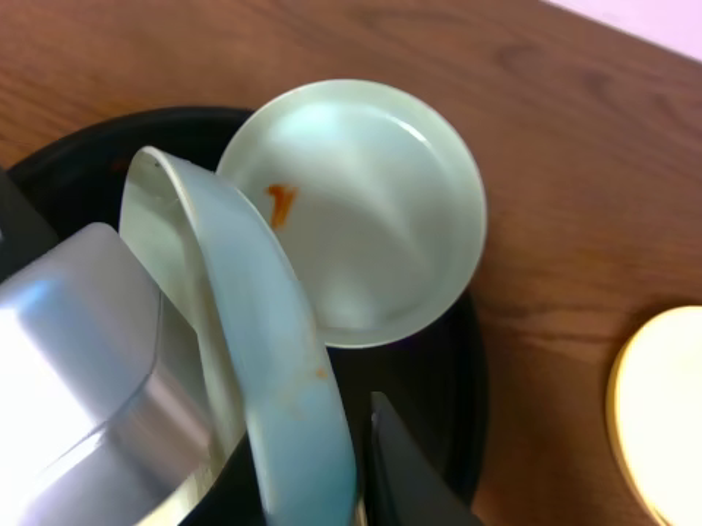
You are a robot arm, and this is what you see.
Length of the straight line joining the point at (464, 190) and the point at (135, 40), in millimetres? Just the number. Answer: 282
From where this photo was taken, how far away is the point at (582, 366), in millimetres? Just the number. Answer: 374
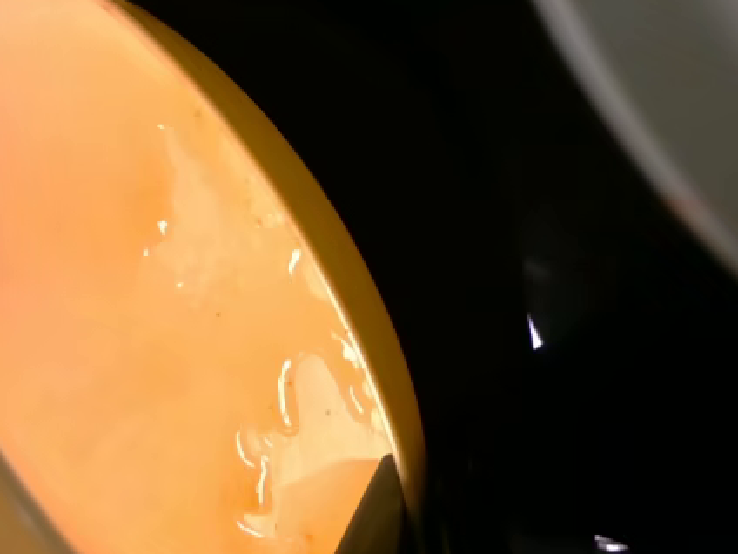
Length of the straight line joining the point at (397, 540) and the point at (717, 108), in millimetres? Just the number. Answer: 62
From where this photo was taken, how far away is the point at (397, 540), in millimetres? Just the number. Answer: 65
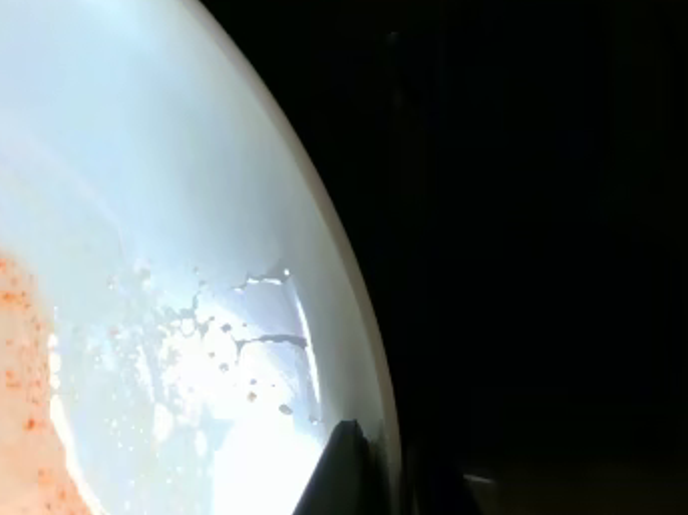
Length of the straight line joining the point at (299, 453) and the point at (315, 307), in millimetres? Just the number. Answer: 24
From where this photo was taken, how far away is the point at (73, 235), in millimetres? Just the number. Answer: 104
